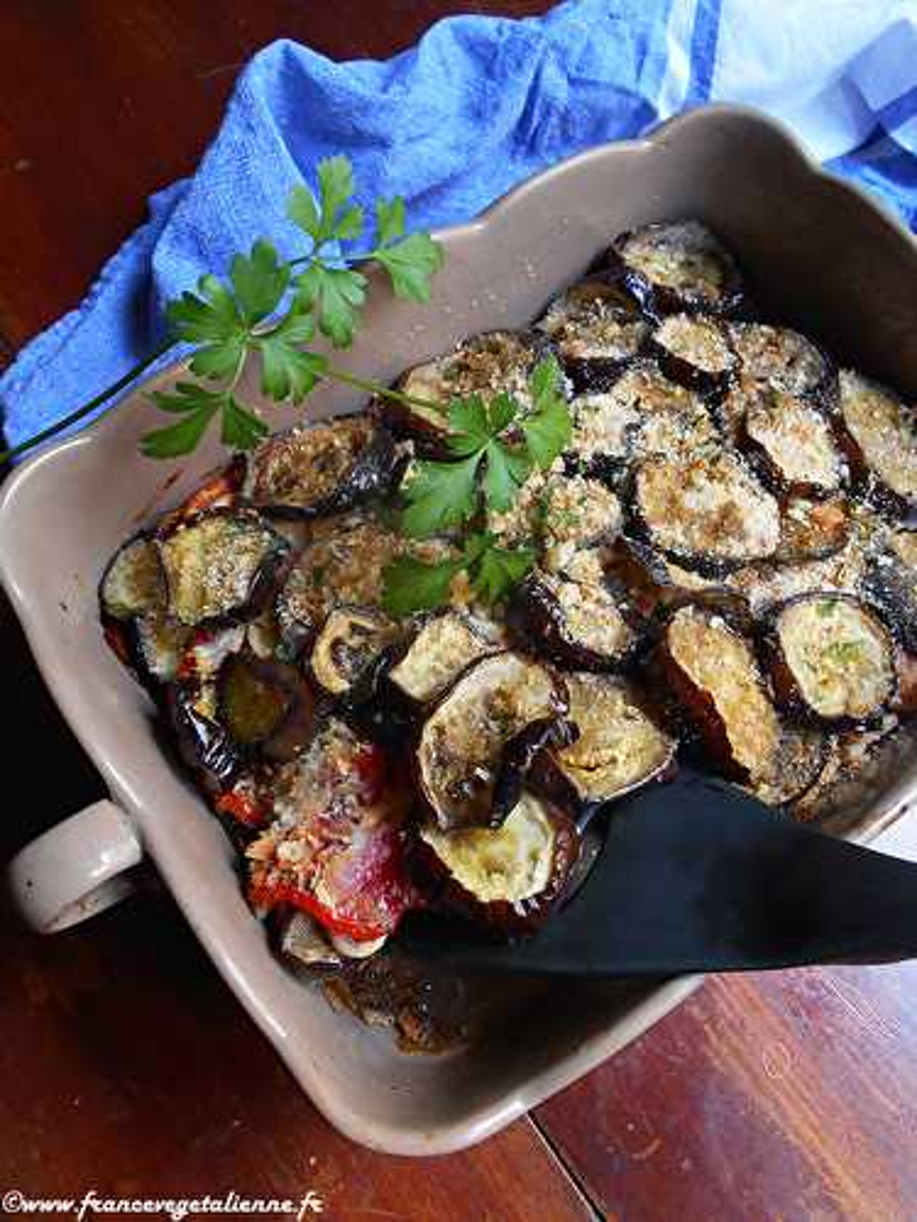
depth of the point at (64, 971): 60.8 cm
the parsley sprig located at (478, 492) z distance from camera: 59.0 cm
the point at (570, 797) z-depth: 56.0 cm
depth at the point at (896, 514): 62.7 cm
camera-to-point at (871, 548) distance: 61.6 cm
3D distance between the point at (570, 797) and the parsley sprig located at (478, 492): 9.0 cm
